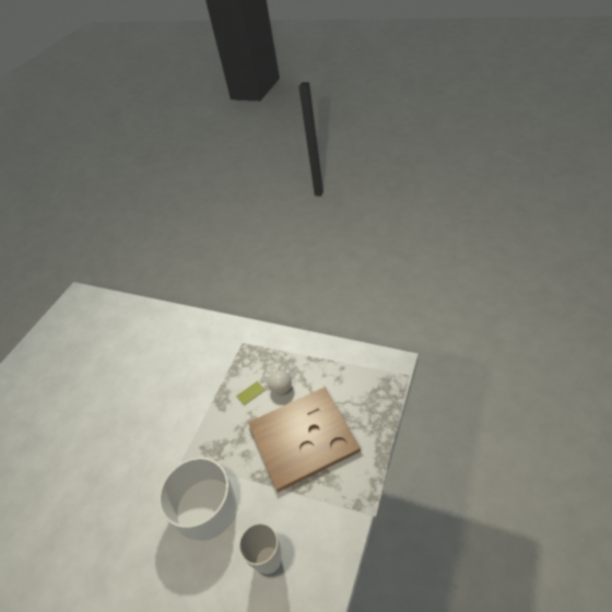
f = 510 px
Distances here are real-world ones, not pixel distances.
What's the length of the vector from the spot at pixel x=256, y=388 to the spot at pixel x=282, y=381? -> around 8.8 centimetres
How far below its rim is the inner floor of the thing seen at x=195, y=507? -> around 8.4 centimetres
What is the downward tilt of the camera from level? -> around 47°
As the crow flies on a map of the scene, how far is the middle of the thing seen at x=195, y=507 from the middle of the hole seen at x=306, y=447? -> around 23.5 centimetres
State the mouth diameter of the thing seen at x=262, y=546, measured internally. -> around 6.4 centimetres
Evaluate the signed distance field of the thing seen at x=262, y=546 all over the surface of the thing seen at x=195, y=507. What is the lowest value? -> around 6.6 centimetres
